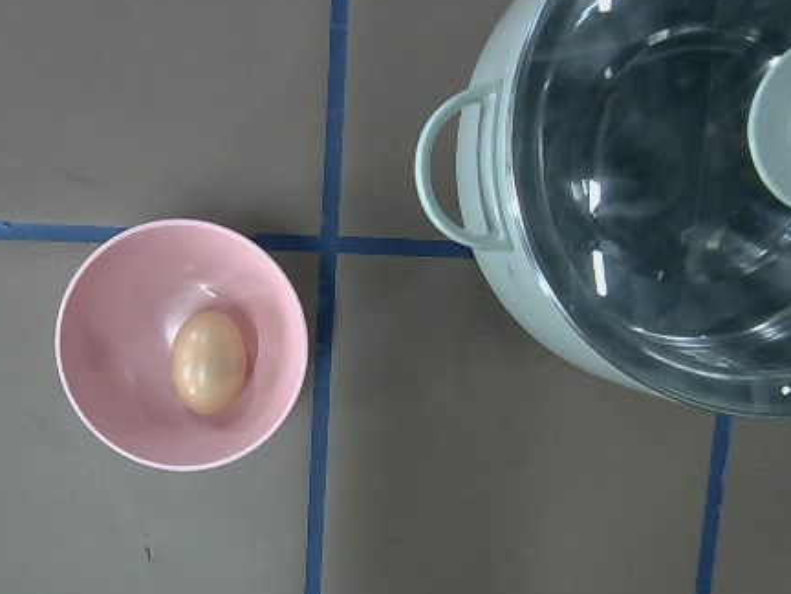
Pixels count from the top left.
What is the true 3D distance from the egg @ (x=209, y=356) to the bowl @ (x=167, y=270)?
About 5 cm

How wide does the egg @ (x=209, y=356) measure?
About 4 cm

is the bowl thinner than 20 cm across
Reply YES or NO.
YES

